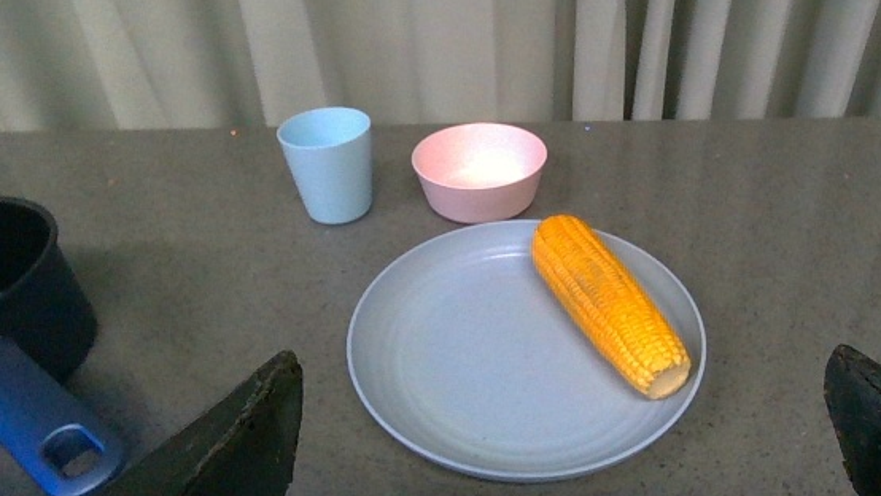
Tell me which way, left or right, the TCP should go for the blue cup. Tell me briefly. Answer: Left.
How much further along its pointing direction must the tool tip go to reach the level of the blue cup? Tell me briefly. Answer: About 39.1 centimetres along the axis.
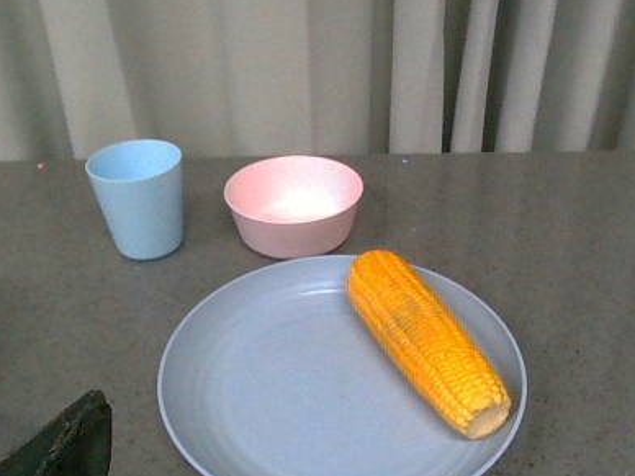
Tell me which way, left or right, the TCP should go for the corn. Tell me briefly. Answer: Right.
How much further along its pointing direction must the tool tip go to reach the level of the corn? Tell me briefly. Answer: About 24.4 centimetres along the axis.
